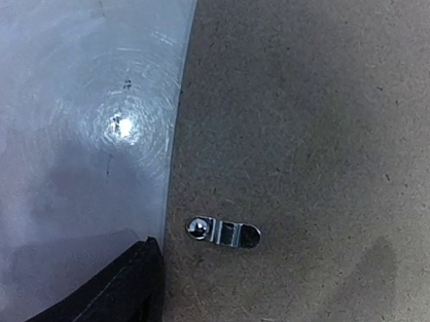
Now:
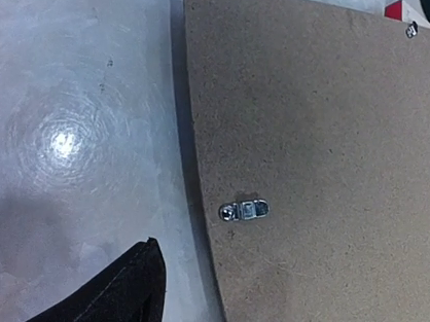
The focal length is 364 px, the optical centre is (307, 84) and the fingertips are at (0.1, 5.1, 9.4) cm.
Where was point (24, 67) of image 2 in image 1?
[0, 101]
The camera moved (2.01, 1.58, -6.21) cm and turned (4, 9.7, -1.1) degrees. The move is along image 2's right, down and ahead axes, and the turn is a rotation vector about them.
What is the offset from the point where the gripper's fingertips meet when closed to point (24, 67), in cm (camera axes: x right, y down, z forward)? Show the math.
Same point in image 1: (0, 101)
Lens distortion: noticeable, but triangulation still works here
Without the rotation = (0, 101) rotated by (-4, -9.7, 1.1) degrees = (-127, 125)
Disparity in x = -127 - 24 = -151 px
Pixels from centre = -127 - 307 = -434 px
Depth = (focal length × move right - pixels from centre × move ahead) / disparity = (364 × 2.01 - (-434) × (-6.21)) / (-151) = (731.64 - 2695.14) / (-151) = -1963.5 / (-151) = 13.0 cm
Right of the camera ≈ -12.8 cm
Down from the camera ≈ -0.8 cm
Offset = (right, down, depth) - fingertips = (-12.8, -0.8, 13.0) - (0.1, 5.1, 9.4) = (-12.9, -5.9, 3.6) cm
Between the fingers? no
